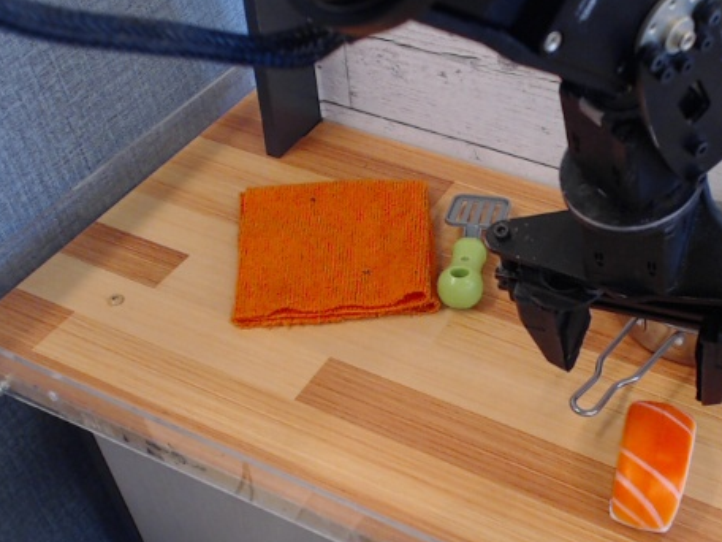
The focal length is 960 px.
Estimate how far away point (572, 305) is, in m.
0.35
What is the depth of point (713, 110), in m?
0.23
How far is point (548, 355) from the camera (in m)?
0.35
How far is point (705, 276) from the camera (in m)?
0.30
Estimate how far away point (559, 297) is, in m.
0.33
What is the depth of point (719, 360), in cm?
31.1
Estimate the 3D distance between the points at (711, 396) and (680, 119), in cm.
14.0
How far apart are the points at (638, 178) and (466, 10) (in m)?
0.08
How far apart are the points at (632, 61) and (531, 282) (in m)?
0.13
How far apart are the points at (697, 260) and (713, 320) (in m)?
0.02
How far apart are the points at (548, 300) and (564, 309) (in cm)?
0.7
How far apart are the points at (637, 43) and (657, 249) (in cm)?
8.5
